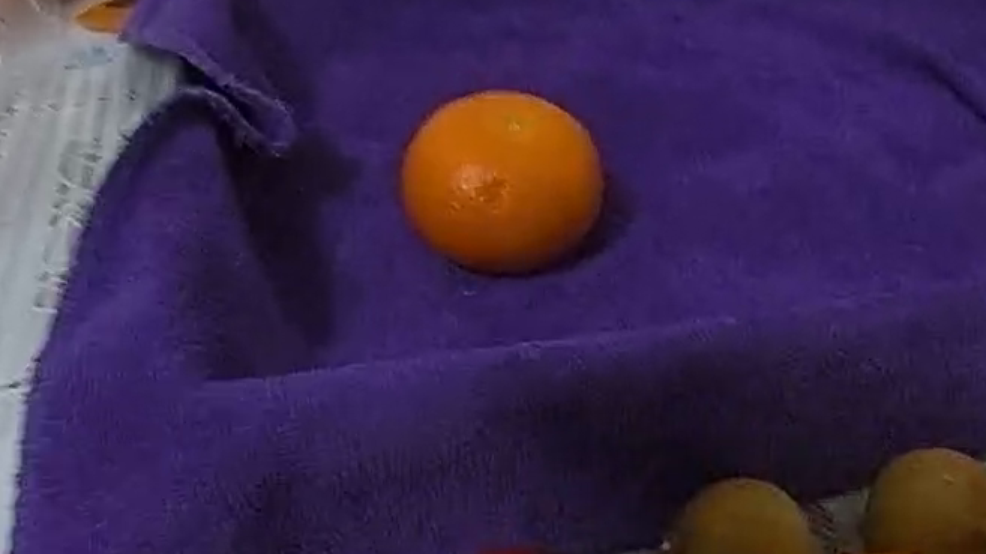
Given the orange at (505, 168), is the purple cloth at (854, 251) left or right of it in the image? Right
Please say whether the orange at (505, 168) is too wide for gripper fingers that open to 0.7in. Yes
